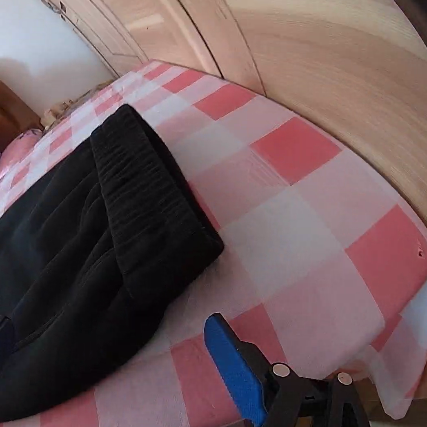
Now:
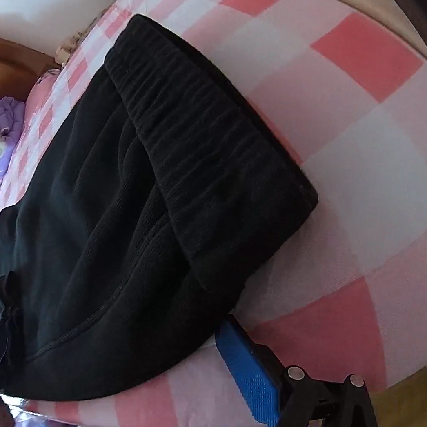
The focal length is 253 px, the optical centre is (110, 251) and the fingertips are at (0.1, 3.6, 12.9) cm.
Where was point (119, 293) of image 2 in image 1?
[62, 310]
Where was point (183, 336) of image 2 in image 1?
[112, 354]
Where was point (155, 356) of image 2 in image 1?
[86, 373]
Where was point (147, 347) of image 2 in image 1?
[79, 365]
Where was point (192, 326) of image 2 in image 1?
[120, 345]
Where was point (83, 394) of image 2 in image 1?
[11, 413]
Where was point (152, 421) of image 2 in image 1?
out of view
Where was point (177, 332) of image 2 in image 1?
[108, 350]
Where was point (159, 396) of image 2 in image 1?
[84, 412]
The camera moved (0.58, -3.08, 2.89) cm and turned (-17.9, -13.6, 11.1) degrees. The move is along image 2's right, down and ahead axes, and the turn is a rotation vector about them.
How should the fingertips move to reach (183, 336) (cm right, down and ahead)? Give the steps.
Match in image 1: (112, 354)
Lens distortion: small
With the camera's turn undone = (112, 354) rotated by (17.9, 13.6, -11.1) degrees = (183, 264)
Disparity in y = 264 - 336 = -72 px
Pixels from centre = 264 - 251 = 13 px
Depth = (focal length * move down - pixels from centre * move ahead) / disparity = (253 * (-3.08) - 13 * 2.89) / (-72) = (-779.24 - 37.57) / (-72) = -816.81 / (-72) = 11.3 cm
Right of the camera ≈ 3.5 cm
Down from the camera ≈ 4.1 cm
From the fingertips = (right, down, depth) - fingertips = (3.5, 4.1, 11.3) - (0.1, 3.6, 12.9) = (3.4, 0.5, -1.6) cm
Between the fingers? maybe
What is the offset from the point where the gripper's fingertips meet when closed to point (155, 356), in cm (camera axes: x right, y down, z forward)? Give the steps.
Match in image 1: (86, 373)
Lens distortion: large, but it mostly cancels out here
With the camera's turn undone = (86, 373) rotated by (17.9, 13.6, -11.1) degrees = (161, 284)
Disparity in y = 284 - 356 = -72 px
Pixels from centre = 284 - 251 = 33 px
Depth = (focal length * move down - pixels from centre * move ahead) / disparity = (253 * (-3.08) - 33 * 2.89) / (-72) = (-779.24 - 95.37) / (-72) = -874.61 / (-72) = 12.1 cm
Right of the camera ≈ 2.3 cm
Down from the camera ≈ 5.4 cm
From the fingertips = (right, down, depth) - fingertips = (2.3, 5.4, 12.1) - (0.1, 3.6, 12.9) = (2.2, 1.8, -0.8) cm
Between the fingers? maybe
